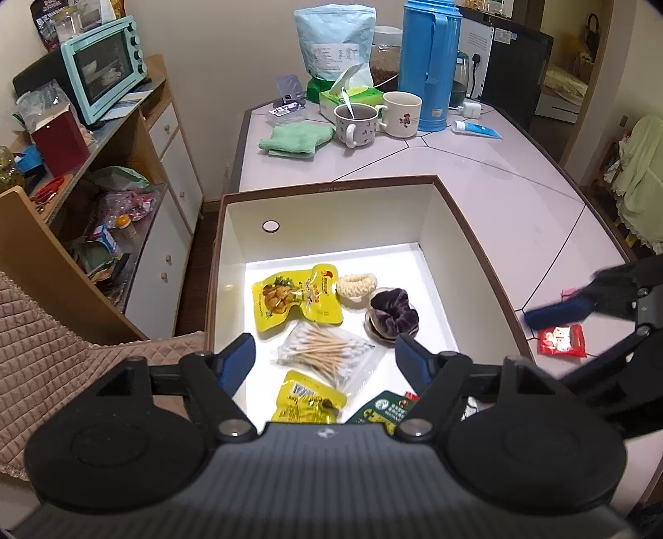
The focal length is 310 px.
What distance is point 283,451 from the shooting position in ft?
0.172

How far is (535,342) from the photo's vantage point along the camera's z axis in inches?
12.54

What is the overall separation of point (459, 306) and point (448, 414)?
10.68 inches

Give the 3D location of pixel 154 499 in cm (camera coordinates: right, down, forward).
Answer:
(-2.9, 4.0, 3.5)

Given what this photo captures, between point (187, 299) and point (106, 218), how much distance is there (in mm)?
504

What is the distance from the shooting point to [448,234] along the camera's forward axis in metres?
0.319

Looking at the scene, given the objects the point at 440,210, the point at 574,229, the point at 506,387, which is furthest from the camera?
the point at 574,229

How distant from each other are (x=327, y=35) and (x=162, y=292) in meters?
0.939

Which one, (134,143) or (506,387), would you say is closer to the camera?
(506,387)

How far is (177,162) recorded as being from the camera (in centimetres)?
114.1

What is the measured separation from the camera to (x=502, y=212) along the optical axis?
466 mm

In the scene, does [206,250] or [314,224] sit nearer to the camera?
[314,224]

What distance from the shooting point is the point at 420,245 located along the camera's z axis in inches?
16.13

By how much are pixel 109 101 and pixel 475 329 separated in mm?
1117

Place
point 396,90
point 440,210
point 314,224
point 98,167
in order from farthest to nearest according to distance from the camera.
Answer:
1. point 98,167
2. point 396,90
3. point 314,224
4. point 440,210

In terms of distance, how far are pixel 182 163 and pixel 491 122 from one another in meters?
1.189

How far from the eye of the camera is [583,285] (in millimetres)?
367

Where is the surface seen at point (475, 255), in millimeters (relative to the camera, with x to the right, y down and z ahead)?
(141, -8, 268)

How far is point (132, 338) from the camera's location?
762 mm

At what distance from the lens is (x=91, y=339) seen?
2.328 ft

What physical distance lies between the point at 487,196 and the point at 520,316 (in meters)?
0.242

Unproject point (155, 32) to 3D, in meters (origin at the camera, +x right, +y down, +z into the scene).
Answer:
(-0.661, -0.893, 0.800)

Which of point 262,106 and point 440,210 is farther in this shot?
point 262,106
